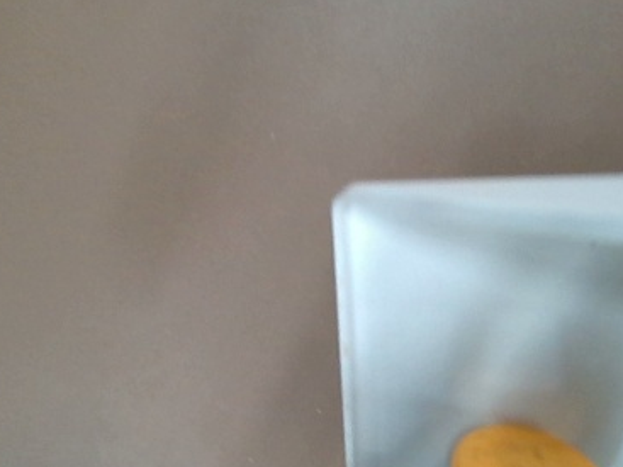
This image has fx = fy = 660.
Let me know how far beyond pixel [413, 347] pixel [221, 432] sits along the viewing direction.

27cm more distance.

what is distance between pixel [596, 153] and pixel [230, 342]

Close to 24cm.

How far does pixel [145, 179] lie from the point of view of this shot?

I'd estimate 40cm.

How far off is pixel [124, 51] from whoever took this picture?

Estimated at 38cm.

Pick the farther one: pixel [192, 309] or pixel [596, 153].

Pixel [192, 309] is further away.

